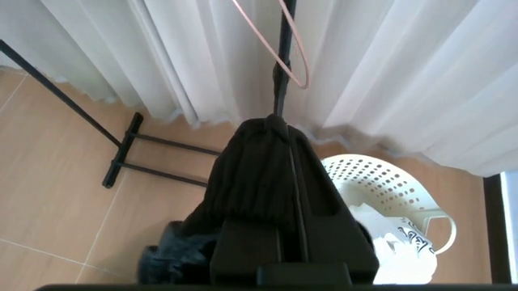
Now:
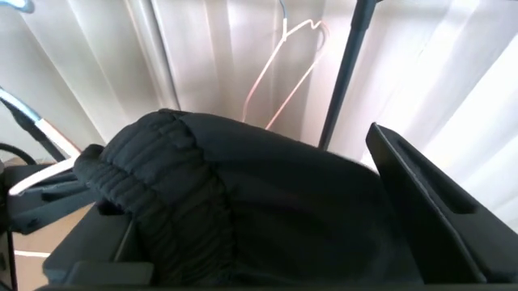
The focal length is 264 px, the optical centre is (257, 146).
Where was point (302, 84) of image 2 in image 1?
out of view
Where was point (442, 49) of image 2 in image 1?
out of view
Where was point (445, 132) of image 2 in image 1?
[462, 38]
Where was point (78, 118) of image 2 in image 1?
[49, 19]
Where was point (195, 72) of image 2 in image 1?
out of view
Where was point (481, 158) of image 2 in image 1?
[501, 75]
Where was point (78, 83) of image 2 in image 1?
out of view
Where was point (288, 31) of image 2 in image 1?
out of view
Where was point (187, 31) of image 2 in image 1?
out of view
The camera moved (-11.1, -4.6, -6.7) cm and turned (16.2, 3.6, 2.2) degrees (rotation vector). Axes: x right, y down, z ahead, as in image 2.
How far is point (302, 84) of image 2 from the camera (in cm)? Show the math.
Same point in image 1: out of view, so can't triangulate
Depth by eye: about 72.0 cm
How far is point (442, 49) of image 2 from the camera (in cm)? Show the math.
Same point in image 1: out of view, so can't triangulate
Depth by eye: about 58.7 cm
